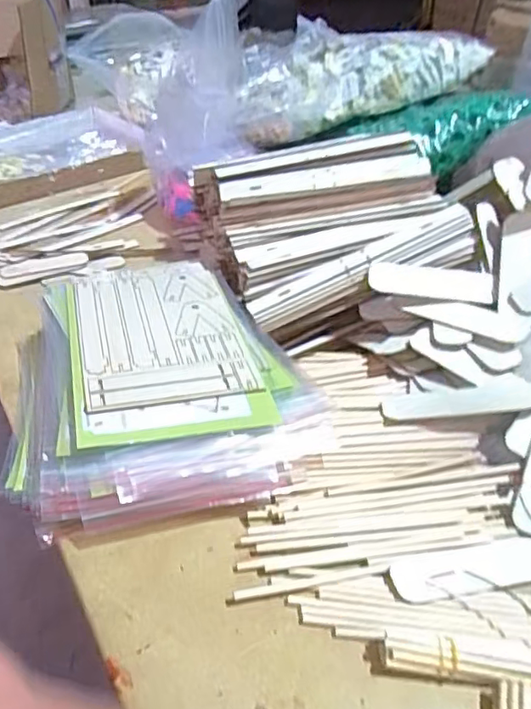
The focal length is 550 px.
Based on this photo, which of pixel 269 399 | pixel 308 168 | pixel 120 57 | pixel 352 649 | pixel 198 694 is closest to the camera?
pixel 198 694

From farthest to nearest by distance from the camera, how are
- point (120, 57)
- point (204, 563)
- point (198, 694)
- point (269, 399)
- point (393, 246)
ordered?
point (120, 57)
point (393, 246)
point (269, 399)
point (204, 563)
point (198, 694)

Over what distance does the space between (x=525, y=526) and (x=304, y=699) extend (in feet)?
0.628

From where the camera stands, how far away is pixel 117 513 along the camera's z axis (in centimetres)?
35.3

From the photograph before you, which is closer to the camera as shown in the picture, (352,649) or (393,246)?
(352,649)

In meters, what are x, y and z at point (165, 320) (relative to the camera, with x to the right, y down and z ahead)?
(-0.089, -0.026, 0.463)

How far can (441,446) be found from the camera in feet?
1.427

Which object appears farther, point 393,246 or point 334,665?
point 393,246

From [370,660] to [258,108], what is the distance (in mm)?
657

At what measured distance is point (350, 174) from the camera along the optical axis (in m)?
0.579

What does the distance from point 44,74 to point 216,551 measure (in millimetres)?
1105

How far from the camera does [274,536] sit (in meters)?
0.374

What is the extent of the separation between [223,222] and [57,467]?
30.1 centimetres

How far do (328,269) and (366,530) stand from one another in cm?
23.0

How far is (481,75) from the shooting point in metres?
0.974

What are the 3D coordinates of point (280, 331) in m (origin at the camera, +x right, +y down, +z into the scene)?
(0.007, -0.017, 0.509)

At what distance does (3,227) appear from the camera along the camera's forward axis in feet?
2.474

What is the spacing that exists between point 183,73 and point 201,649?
636mm

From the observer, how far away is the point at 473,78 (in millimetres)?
954

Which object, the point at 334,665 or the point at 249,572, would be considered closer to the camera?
the point at 334,665

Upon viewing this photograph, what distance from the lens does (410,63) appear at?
0.803m

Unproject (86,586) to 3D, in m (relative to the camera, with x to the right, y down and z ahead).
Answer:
(-0.118, 0.153, 0.331)

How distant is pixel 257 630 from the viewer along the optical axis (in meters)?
0.326
